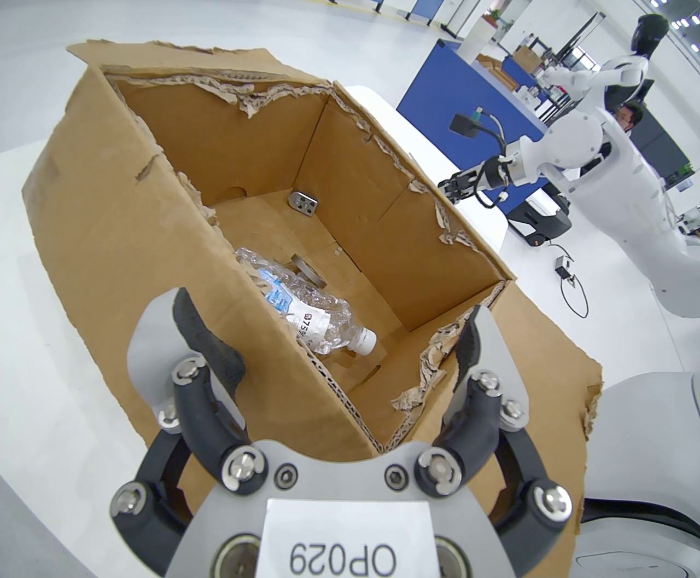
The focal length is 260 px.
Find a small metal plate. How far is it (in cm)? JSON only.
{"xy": [302, 203], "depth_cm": 38.3}
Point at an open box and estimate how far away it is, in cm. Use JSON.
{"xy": [109, 219], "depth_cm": 14.3}
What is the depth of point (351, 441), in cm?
12.4
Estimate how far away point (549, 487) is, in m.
0.060
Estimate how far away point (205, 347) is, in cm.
9.1
